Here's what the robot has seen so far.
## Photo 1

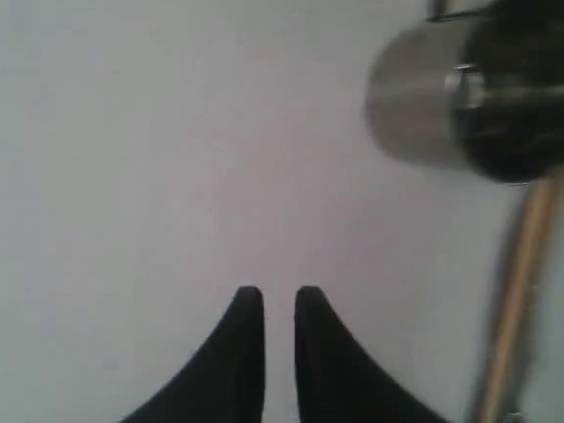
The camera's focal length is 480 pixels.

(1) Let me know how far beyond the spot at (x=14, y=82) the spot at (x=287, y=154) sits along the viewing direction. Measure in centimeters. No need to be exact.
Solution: 5 centimeters
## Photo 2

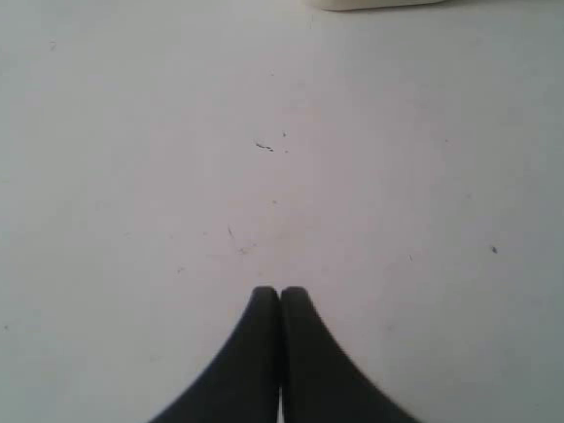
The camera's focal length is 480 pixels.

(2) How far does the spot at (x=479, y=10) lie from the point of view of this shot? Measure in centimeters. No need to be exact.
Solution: 38 centimeters
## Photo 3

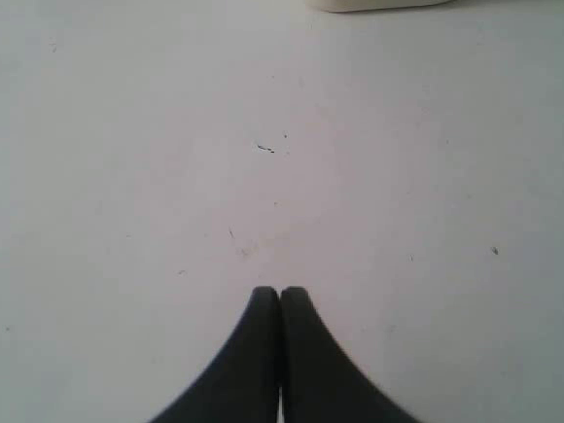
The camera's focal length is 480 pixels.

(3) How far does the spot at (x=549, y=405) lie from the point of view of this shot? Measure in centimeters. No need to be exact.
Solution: 20 centimeters
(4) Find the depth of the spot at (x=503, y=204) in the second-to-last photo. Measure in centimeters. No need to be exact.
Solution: 26 centimeters
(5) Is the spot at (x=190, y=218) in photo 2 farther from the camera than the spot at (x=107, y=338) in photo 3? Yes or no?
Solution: Yes
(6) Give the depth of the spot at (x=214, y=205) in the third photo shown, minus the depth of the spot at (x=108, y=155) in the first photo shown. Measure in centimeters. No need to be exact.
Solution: 5 centimeters
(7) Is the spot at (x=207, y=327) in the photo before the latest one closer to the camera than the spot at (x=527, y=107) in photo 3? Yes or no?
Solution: Yes
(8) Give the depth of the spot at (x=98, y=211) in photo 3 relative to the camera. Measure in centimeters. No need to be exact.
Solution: 29 centimeters
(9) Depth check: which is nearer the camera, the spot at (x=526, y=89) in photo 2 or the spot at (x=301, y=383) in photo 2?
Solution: The spot at (x=301, y=383) in photo 2
